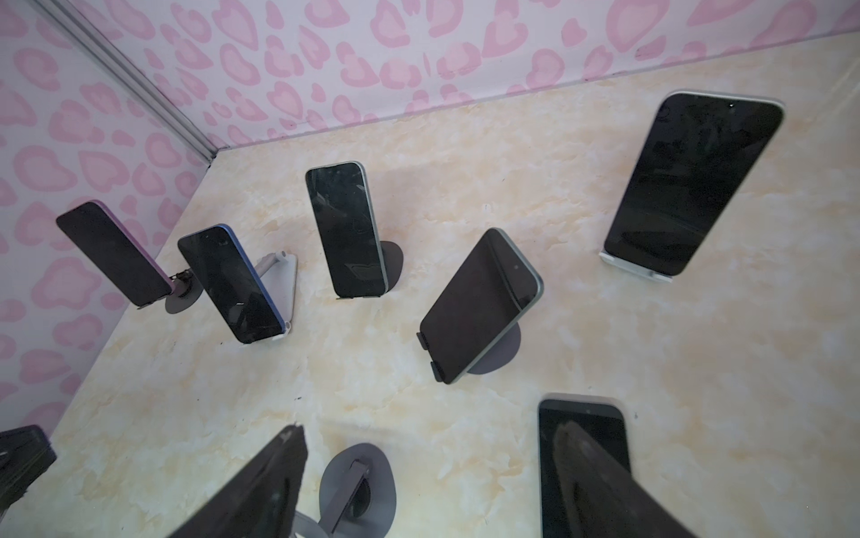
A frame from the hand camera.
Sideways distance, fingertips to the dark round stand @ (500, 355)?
Probably 80 millimetres right.
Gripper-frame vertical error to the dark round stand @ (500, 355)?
Go 133 millimetres down.
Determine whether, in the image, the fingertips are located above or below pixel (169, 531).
In the image, the fingertips are above pixel (169, 531).
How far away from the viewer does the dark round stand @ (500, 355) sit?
Maybe 321 millimetres.
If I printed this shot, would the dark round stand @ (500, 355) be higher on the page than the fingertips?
Yes.
